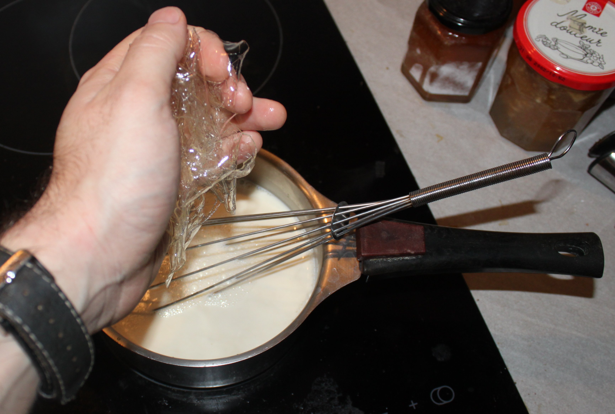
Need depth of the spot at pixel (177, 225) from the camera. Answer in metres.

0.288 m.

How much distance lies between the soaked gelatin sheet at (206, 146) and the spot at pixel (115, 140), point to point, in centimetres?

5.2 cm.

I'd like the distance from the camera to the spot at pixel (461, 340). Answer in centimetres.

32.0 cm.

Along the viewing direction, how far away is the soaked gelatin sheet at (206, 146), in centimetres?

28.6 cm.

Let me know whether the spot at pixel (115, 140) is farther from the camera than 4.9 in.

Yes.

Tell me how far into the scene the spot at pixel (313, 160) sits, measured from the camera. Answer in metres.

0.371 m.

